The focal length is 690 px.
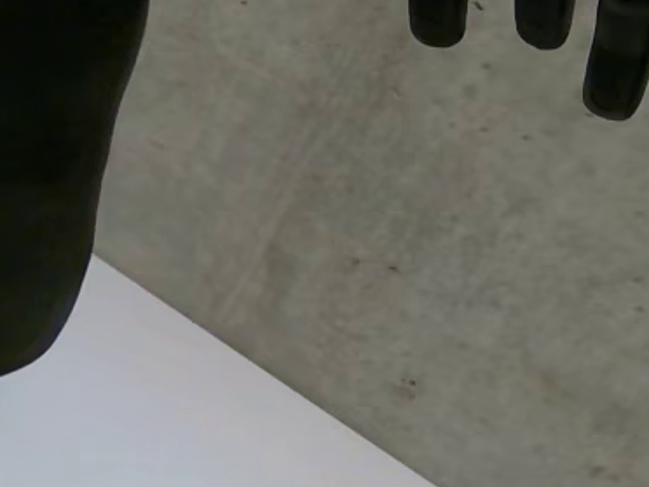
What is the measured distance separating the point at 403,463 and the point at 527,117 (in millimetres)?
366

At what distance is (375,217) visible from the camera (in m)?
0.692

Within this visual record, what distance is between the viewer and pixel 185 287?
76.5 cm

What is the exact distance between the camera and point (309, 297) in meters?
0.719

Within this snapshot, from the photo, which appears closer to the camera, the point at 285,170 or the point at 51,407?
the point at 51,407

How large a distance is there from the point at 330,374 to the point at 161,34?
39.8 cm

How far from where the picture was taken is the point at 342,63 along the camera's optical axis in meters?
0.696

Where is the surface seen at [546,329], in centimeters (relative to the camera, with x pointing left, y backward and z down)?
(-21.4, -64.0, 8.2)

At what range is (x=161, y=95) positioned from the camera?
2.505 feet

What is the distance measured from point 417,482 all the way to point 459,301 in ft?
0.612

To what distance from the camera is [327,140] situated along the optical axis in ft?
2.314

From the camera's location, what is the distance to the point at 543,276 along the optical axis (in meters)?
0.640

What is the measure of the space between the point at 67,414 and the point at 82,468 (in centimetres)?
5.6

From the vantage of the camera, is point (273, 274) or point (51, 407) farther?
point (273, 274)

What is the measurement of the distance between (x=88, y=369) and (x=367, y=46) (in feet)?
1.288

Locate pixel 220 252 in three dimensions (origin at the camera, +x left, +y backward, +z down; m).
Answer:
(0.108, -0.750, 0.010)

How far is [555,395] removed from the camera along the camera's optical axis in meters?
0.640

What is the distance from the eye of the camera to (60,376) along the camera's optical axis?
0.562 m

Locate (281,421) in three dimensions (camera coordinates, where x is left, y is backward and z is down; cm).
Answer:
(4.0, -65.7, 17.0)

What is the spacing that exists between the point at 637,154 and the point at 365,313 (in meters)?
0.303
